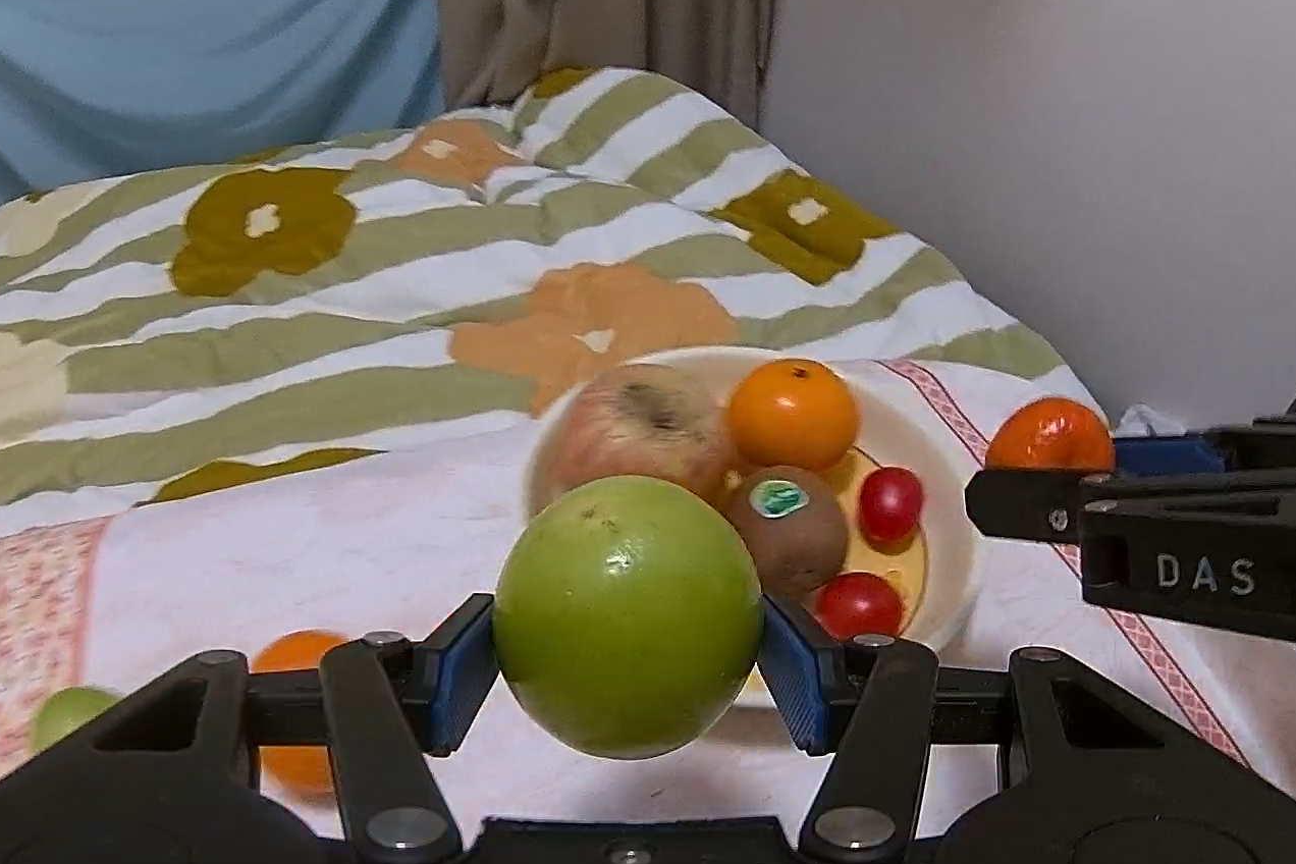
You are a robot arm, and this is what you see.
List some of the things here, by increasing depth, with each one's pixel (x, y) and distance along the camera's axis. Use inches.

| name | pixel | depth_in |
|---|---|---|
| red cherry tomato | [850, 605] | 10.7 |
| brown kiwi | [795, 529] | 11.0 |
| red apple | [640, 420] | 11.4 |
| red cherry tomato | [891, 499] | 12.5 |
| white bowl | [909, 434] | 13.7 |

